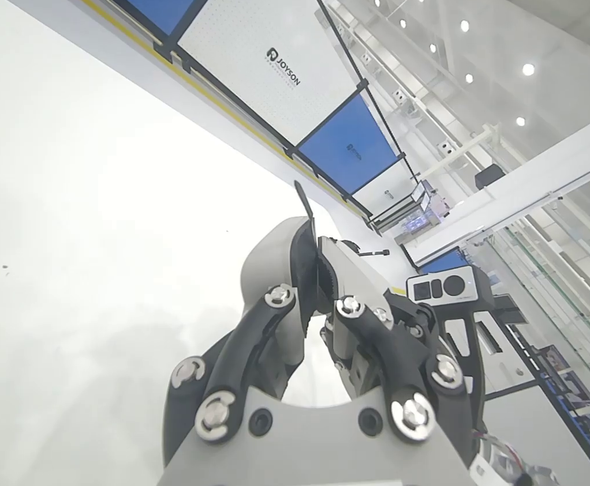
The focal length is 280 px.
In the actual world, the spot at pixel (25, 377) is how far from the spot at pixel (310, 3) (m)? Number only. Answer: 2.36
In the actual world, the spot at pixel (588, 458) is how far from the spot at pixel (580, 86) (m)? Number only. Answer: 3.86
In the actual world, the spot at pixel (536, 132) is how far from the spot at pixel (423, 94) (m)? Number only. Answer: 1.92
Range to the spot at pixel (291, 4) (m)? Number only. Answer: 1.72
